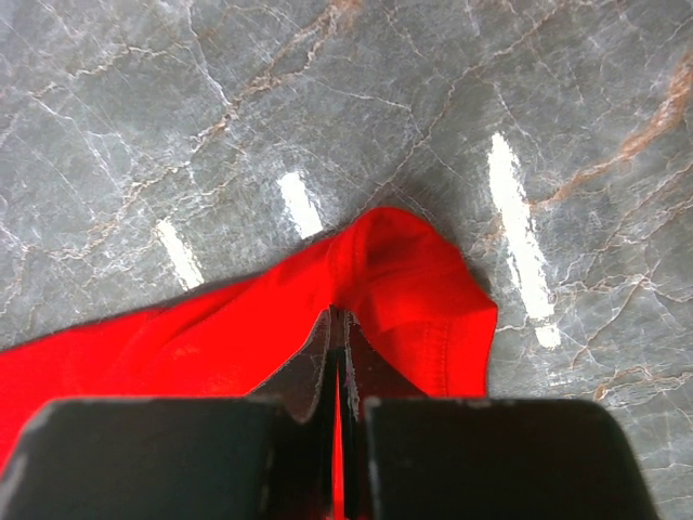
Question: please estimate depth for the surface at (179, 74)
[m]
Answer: ~0.170 m

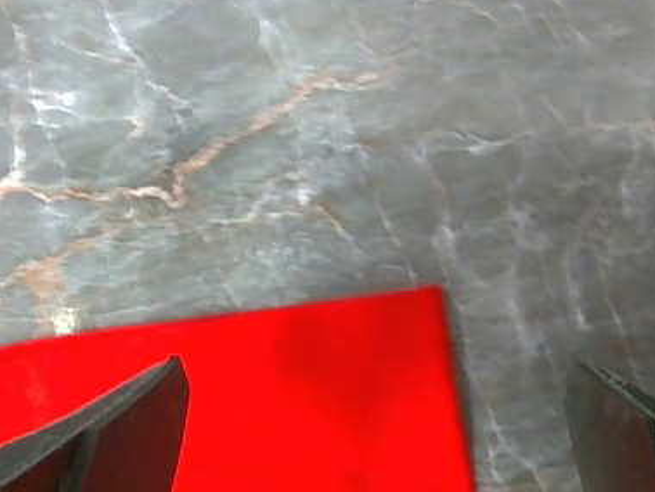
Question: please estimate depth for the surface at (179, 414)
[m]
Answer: ~0.146 m

